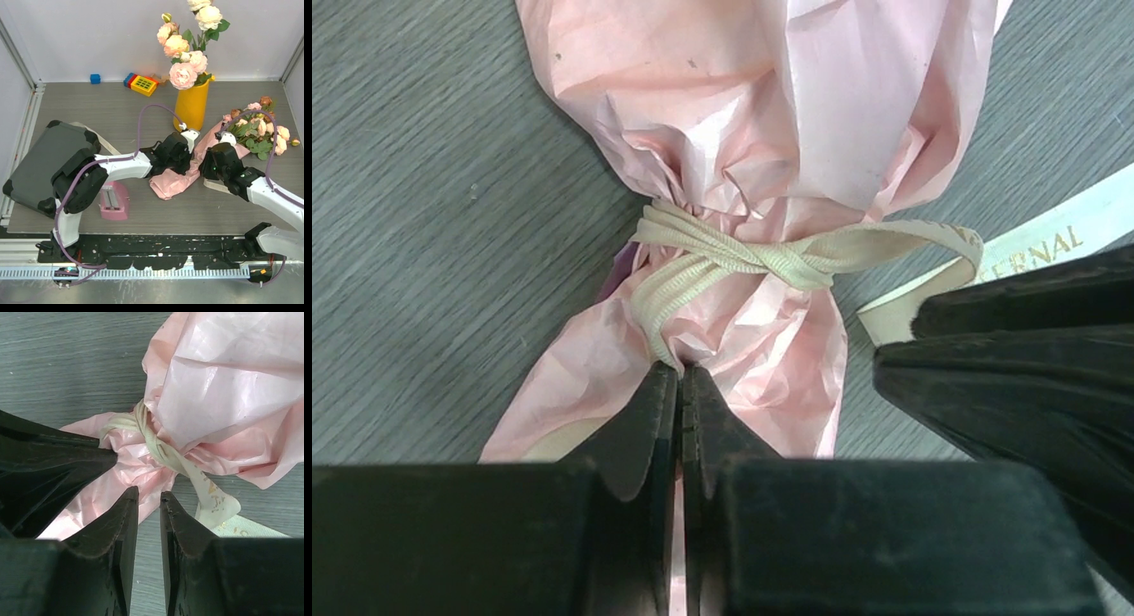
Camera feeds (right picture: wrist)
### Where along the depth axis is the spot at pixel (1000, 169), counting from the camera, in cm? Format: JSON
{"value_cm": 21.7}

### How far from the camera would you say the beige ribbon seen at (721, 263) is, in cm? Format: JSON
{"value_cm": 13.6}

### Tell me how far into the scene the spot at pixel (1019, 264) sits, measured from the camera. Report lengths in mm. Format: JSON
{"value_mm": 220}

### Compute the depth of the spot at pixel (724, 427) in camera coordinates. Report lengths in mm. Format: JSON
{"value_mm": 99}

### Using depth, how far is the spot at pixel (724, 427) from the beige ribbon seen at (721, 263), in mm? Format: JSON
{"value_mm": 49}

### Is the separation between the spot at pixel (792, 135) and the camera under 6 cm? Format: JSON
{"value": false}

